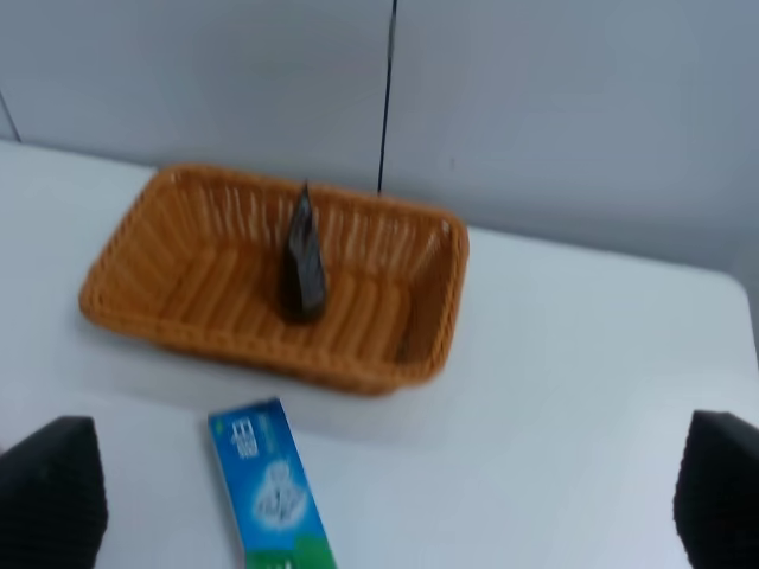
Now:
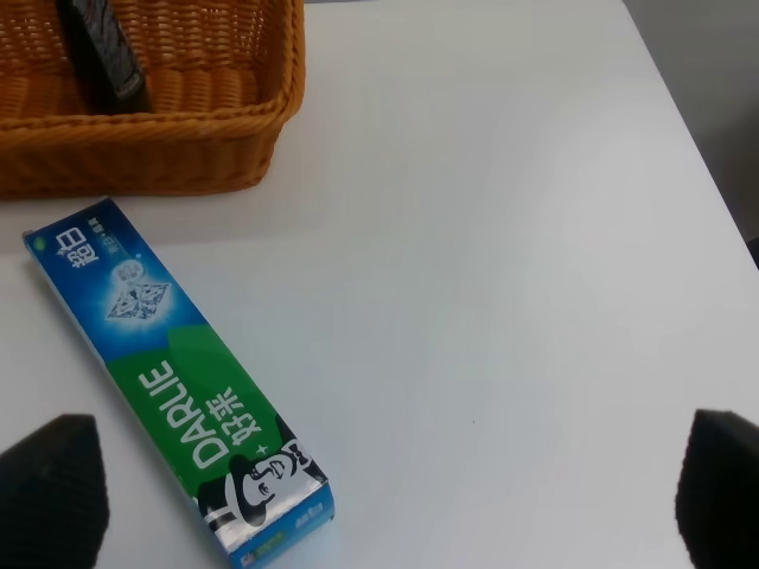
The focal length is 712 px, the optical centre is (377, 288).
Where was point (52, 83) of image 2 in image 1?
[255, 262]
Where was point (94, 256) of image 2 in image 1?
[256, 451]
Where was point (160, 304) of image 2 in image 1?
[295, 509]
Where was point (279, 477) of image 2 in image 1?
out of view
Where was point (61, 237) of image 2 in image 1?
[235, 426]
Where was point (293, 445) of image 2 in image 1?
out of view
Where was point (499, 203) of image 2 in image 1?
[585, 475]
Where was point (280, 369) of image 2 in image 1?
out of view
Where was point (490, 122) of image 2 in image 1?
[597, 389]
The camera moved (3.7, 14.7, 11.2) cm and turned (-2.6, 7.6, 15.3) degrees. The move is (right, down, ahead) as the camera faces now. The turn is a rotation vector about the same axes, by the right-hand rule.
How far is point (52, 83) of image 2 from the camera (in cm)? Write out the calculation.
Same point in image 1: (255, 262)
Lens distortion: small
With the camera's turn undone = (255, 262) rotated by (2.6, -7.6, -15.3) degrees = (149, 276)
Shift in y = 276 − 83 = 193 px
Pixels from centre = 276 − 288 = -12 px
Depth = (focal length × move down − pixels from centre × move ahead) / shift = (712 × 14.7 − (-12) × 11.2) / 193 = (10466.4 − (-134.4)) / 193 = 10600.8 / 193 = 54.9 cm
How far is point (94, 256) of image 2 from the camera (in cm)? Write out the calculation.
Same point in image 1: (256, 451)
Lens distortion: small
With the camera's turn undone = (256, 451) rotated by (2.6, -7.6, -15.3) degrees = (204, 461)
Shift in y = 461 − 256 = 205 px
Pixels from centre = 461 − 288 = 173 px
Depth = (focal length × move down − pixels from centre × move ahead) / shift = (712 × 14.7 − 173 × 11.2) / 205 = (10466.4 − 1937.6) / 205 = 8528.8 / 205 = 41.6 cm
